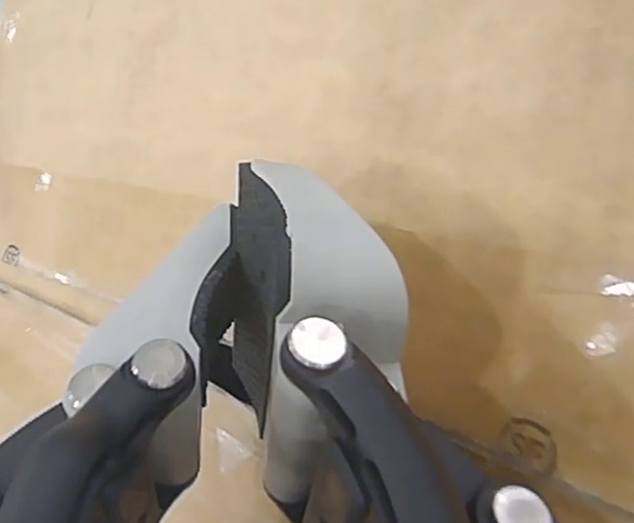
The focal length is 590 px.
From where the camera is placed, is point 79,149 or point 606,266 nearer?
point 606,266

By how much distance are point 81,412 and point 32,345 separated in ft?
0.376

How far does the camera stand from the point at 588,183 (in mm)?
99

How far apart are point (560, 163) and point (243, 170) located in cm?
5.8

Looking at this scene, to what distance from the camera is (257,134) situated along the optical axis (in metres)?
0.141

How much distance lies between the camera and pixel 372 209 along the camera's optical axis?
121 mm

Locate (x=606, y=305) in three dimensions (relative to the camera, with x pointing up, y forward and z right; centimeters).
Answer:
(-0.7, 9.5, 4.4)

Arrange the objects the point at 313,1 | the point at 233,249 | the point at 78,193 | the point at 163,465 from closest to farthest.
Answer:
the point at 163,465, the point at 233,249, the point at 313,1, the point at 78,193

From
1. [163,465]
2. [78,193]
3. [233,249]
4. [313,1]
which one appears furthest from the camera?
[78,193]

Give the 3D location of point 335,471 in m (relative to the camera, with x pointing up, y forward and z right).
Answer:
(-0.029, 0.083, 0.002)

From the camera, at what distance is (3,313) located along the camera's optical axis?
18.7 centimetres

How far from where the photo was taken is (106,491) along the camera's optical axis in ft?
0.242

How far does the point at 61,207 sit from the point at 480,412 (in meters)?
0.141

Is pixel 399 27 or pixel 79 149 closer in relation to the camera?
pixel 399 27

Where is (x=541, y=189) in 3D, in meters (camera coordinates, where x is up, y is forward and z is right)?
(0.012, 0.103, 0.038)

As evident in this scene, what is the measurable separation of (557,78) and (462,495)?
2.80 inches

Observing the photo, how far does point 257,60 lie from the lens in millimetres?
143

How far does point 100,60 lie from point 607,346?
166mm

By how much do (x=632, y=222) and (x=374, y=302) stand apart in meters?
0.042

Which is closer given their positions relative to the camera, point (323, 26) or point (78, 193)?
point (323, 26)

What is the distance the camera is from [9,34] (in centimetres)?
21.9

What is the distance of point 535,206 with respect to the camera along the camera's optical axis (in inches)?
4.05

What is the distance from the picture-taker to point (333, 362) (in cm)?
8.3
